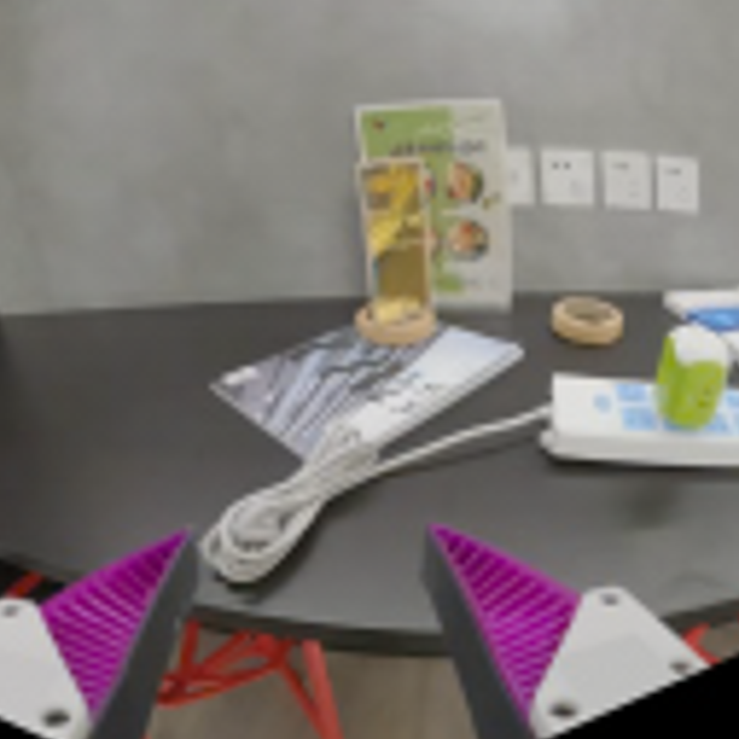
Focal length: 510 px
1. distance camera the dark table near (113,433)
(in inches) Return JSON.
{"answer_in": 19.9}
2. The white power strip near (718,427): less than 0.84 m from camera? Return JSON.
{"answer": true}
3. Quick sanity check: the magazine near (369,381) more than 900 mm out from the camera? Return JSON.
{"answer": false}
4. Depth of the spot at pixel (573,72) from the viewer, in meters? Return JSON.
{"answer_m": 0.629}
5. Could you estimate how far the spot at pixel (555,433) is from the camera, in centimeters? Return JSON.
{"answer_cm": 41.7}
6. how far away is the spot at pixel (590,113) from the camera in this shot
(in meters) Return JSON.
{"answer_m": 0.652}
